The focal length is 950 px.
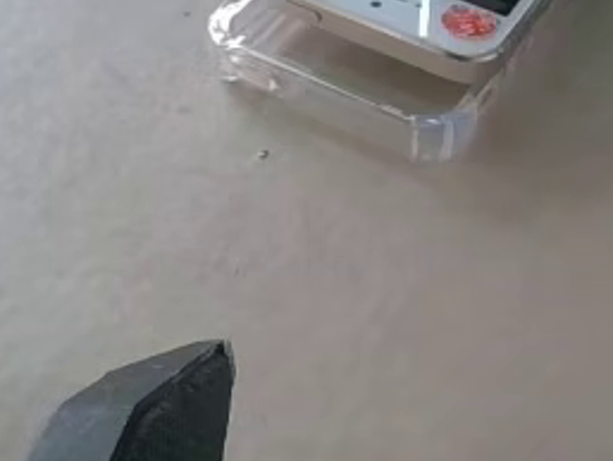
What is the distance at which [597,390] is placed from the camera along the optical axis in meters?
0.15

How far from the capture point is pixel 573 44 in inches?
8.50

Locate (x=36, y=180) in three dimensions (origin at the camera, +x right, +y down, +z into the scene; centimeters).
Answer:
(-5.0, -0.9, 18.5)

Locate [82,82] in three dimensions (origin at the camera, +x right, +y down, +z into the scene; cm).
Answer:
(-4.6, -3.0, 20.4)

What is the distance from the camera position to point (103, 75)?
0.20m

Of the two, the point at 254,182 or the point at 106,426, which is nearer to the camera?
the point at 106,426

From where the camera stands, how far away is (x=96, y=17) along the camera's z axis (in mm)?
218

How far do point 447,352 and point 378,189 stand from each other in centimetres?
4.0

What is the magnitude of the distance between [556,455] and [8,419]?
8.6 centimetres

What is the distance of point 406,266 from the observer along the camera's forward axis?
0.561ft

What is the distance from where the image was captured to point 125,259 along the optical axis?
172mm

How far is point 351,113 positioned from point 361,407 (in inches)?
2.67

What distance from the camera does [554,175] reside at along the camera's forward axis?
0.19 meters

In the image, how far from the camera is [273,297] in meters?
0.17

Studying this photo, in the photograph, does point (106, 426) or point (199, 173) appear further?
point (199, 173)

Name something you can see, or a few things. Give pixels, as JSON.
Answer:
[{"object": "clear plastic phone case", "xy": [337, 77]}]

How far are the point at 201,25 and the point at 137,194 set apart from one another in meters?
0.05
